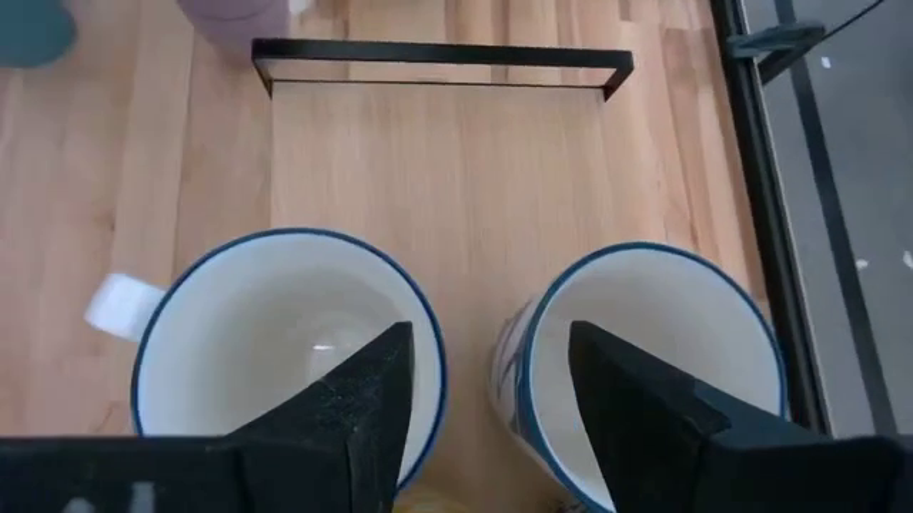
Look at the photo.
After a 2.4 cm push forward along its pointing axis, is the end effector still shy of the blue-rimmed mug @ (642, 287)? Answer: yep
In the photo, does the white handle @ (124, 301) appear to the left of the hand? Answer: yep
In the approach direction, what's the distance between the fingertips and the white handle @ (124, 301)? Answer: 1.0 in
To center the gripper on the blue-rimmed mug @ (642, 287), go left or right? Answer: right
